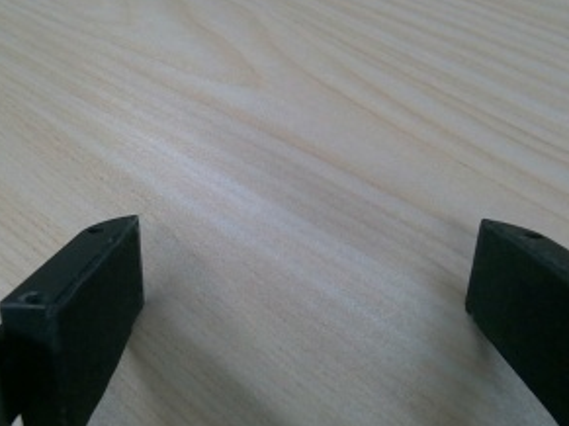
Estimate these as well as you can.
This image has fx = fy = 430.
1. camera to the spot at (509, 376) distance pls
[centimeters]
9.9 cm.
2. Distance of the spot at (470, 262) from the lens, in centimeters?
11.2 cm.
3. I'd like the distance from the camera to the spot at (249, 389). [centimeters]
9.5 cm.
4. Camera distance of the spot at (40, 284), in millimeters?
60 mm.
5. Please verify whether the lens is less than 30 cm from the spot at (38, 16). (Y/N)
Y.
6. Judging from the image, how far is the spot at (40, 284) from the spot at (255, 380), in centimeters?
5.4 cm.
